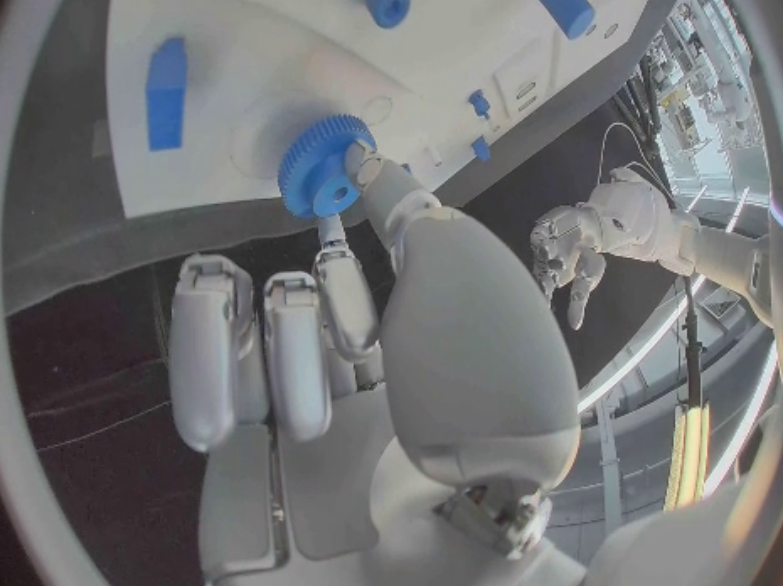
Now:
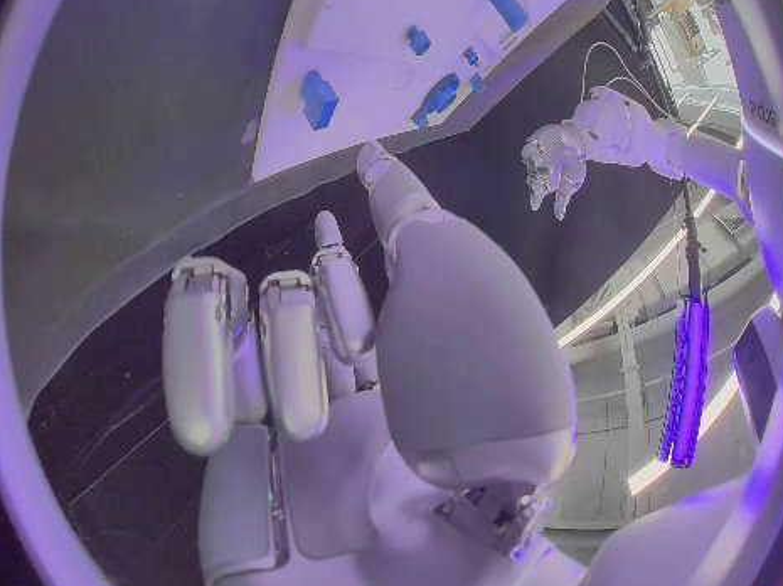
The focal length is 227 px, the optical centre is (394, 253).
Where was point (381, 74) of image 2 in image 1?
[329, 81]
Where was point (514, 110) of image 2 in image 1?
[512, 192]
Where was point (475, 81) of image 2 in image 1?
[479, 146]
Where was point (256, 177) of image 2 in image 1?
[132, 211]
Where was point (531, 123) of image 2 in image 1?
[528, 208]
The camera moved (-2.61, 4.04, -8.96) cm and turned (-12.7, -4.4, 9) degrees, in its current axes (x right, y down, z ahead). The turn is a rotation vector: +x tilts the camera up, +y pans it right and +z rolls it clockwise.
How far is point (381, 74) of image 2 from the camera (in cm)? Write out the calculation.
Same point in image 1: (329, 81)
Lens distortion: too large to triangulate
Depth ≈ 17.4 cm
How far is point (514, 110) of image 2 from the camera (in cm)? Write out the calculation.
Same point in image 1: (512, 192)
Lens distortion: too large to triangulate
Depth ≈ 77.8 cm
